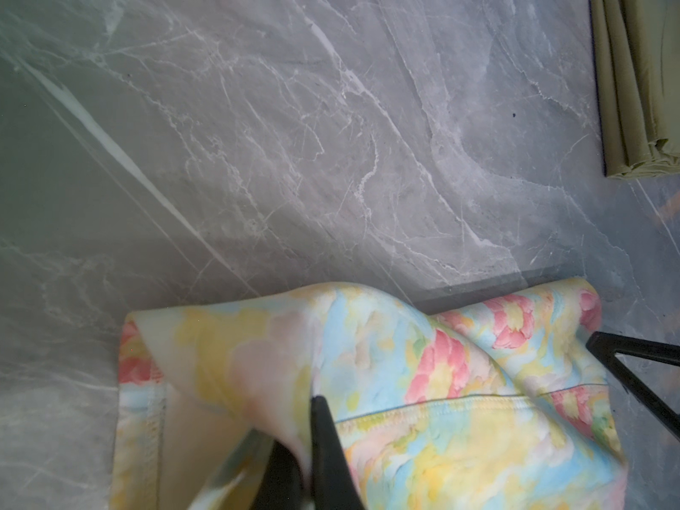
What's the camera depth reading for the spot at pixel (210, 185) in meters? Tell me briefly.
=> Looks like 0.134 m.
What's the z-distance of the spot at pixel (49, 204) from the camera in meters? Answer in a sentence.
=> Its depth is about 0.102 m.
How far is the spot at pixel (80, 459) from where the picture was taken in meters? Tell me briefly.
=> Looks like 0.107 m.
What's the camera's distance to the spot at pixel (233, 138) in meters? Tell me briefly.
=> 0.140 m, roughly.
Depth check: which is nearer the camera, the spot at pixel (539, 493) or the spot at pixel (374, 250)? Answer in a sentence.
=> The spot at pixel (374, 250) is nearer the lens.
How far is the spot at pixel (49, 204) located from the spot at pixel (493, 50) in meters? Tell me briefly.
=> Just about 0.317 m.
